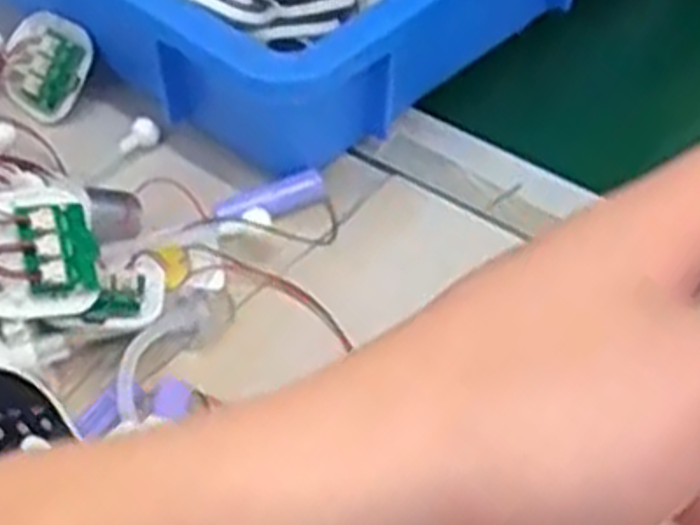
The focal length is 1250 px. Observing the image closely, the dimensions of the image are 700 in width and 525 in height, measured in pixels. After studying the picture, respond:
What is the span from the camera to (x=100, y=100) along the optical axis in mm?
631

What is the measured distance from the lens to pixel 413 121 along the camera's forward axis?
0.617 m

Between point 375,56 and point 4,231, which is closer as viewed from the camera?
point 4,231

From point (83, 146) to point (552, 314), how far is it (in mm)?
461

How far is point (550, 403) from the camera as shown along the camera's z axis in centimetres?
20.6

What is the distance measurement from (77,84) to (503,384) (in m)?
0.460

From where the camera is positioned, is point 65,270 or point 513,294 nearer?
point 513,294

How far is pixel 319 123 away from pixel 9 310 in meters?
0.168

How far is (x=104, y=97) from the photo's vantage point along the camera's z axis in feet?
2.071

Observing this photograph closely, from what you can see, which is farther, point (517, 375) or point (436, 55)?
point (436, 55)

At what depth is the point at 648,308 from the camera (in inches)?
8.56

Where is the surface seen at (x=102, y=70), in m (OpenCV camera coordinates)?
(-0.125, -0.097, 0.625)

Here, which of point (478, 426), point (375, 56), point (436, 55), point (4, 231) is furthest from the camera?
point (436, 55)

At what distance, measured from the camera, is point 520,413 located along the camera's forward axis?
8.08 inches

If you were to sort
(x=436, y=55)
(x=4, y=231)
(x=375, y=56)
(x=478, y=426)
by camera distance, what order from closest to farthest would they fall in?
(x=478, y=426) → (x=4, y=231) → (x=375, y=56) → (x=436, y=55)

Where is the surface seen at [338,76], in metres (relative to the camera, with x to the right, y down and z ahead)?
(-0.005, -0.080, 0.538)

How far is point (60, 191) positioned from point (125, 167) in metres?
0.118

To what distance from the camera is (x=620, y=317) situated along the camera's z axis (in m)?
0.215

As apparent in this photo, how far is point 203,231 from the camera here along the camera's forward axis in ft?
1.752

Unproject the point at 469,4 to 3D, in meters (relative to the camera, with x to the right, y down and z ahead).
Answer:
(0.055, -0.119, 0.584)

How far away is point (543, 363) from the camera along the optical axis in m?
0.210

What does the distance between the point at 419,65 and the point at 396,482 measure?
1.319 feet

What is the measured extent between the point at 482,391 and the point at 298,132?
368mm
